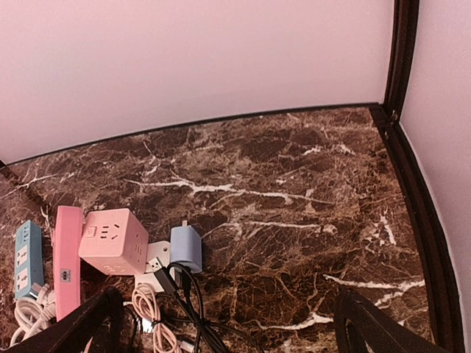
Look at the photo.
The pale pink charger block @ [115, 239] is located 19 centimeters from the end effector's fingertips.
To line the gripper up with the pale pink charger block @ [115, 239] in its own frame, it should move 12 centimeters to the left and 8 centimeters down.
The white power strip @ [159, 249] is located 22 centimeters from the end effector's fingertips.
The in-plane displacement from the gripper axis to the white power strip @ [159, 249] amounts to 9 centimeters to the left and 12 centimeters down.
